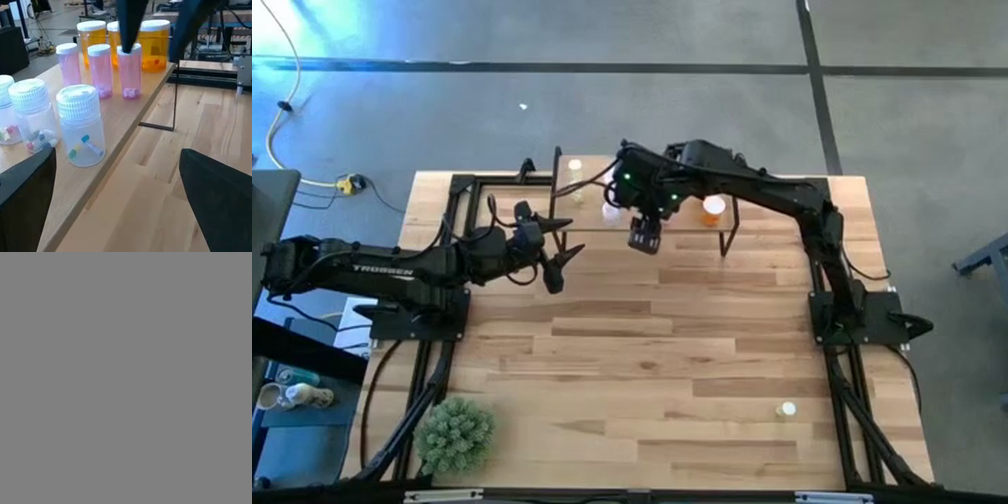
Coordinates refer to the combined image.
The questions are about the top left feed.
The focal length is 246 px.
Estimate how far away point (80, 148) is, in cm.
19.9
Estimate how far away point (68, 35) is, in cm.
470.7
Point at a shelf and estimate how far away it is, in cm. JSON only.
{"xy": [138, 95], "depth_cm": 29.6}
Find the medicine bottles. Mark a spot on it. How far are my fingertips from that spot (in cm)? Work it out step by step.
Where the fingertips would meet: pixel (123, 160), depth ≈ 11.0 cm
Medicine bottles: pixel (81, 123), depth ≈ 18.6 cm
Forward = object depth - fingertip depth = 18.6 - 11.0 = 7.6 cm
Right of the fingertips ≈ -2.4 cm
Down from the fingertips ≈ -1.5 cm
Distance = √(forward² + right² + down²) = √(7.6² + (-2.4)² + (-1.5)²) = 8.1 cm
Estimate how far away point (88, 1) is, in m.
5.692
